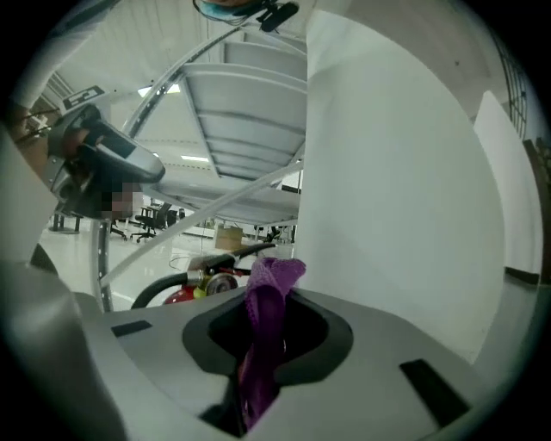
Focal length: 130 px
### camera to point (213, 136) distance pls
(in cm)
64.6 cm.

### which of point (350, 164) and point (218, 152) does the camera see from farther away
Point (218, 152).

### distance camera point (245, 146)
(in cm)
73.8 cm.

